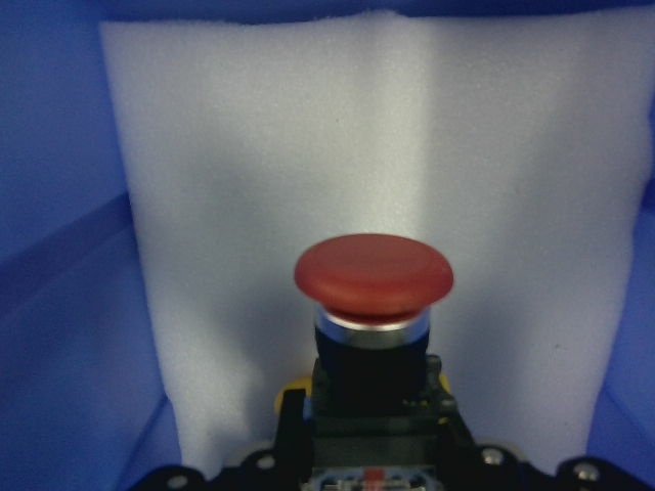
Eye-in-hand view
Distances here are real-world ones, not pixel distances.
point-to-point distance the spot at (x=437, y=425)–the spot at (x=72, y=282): 11.0 cm
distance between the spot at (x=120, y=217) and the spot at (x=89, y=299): 3.1 cm
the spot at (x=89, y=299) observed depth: 14.4 cm
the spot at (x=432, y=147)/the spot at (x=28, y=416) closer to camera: the spot at (x=28, y=416)
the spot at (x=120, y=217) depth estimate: 16.0 cm
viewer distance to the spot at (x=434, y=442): 12.2 cm
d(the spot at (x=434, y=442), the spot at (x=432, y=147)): 9.0 cm
